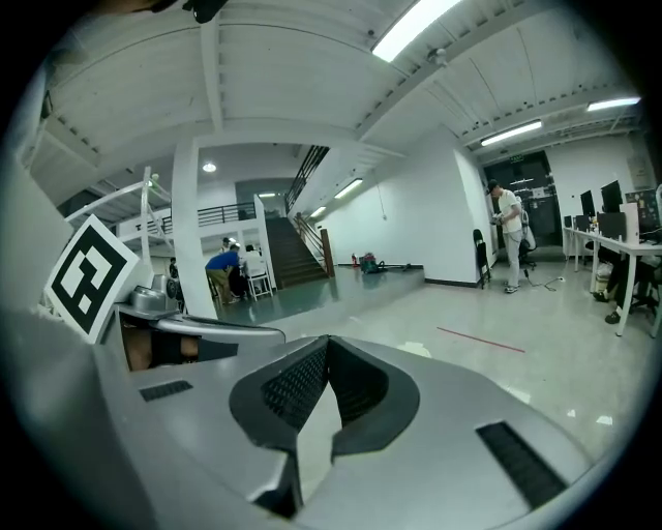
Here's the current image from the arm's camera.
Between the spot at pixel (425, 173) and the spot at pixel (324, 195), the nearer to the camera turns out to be the spot at pixel (425, 173).
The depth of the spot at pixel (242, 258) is 2.84 meters.
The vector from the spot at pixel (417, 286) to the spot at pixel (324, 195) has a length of 3.49 meters.
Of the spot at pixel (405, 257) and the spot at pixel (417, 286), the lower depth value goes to the spot at pixel (417, 286).
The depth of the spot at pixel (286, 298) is 2.56 meters.
